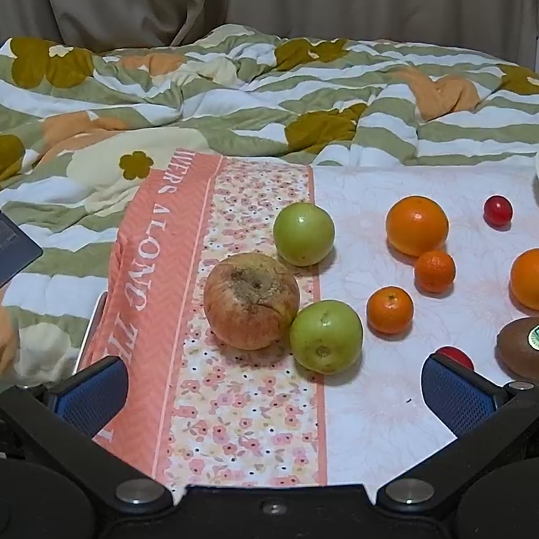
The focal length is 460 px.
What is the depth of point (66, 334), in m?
0.62
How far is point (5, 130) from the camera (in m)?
0.96
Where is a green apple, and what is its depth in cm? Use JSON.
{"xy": [328, 330], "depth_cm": 31.0}
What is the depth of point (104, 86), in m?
1.02
